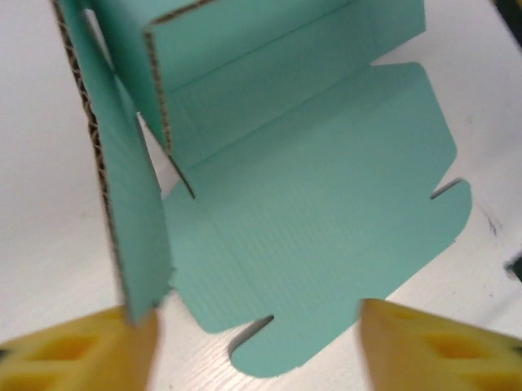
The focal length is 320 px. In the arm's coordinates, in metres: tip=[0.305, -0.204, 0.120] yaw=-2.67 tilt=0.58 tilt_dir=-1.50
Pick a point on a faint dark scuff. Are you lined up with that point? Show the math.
Faint dark scuff: pixel (493, 221)
Spot straight below the gripper: (222, 265)
Error right in the picture ≈ 0.202 m
Error up in the picture ≈ 0.026 m
Picture right, in the arm's axes = (cos(yaw), sin(yaw)) = (cos(-2.67), sin(-2.67)) = (-0.891, -0.454)
Picture up, in the arm's axes = (-sin(yaw), cos(yaw)) = (0.454, -0.891)
Move = error right · picture right + error up · picture up = 0.202 · (-0.891, -0.454) + 0.026 · (0.454, -0.891) = (-0.168, -0.115) m
Goal = tip + move = (0.305, -0.204) + (-0.168, -0.115) = (0.137, -0.319) m
Length of the move = √((-0.168)² + (-0.115)²) = 0.204 m
Lined up (within 0.02 m)? 0.204 ≥ 0.02, so no
